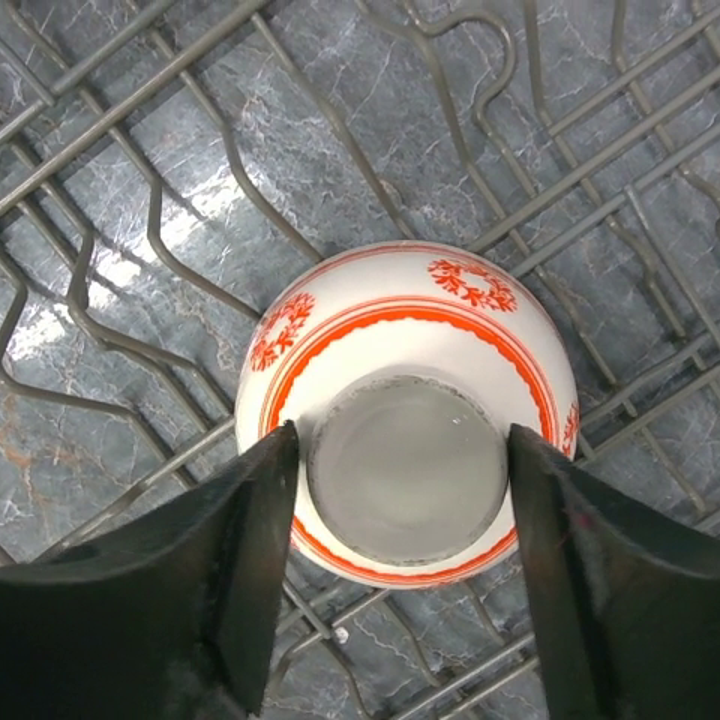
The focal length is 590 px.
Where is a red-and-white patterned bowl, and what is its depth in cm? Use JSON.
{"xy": [402, 353], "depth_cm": 14.8}
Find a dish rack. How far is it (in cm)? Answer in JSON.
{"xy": [675, 165], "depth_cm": 19.6}
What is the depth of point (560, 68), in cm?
19.1
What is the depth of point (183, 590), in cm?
7.2
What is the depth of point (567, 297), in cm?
20.3
